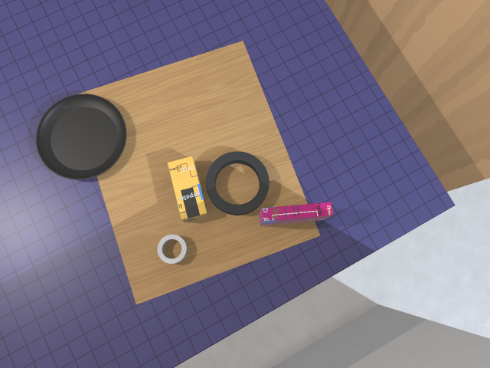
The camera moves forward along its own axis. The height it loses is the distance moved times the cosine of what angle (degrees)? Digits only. 11
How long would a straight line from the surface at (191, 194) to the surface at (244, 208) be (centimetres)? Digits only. 9
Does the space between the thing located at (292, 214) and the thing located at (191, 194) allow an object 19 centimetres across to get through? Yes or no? No.
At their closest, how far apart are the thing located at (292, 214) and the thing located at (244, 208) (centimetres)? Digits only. 1
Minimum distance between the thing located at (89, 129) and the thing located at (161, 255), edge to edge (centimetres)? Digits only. 15
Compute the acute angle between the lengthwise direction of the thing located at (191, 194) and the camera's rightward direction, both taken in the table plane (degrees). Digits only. 75
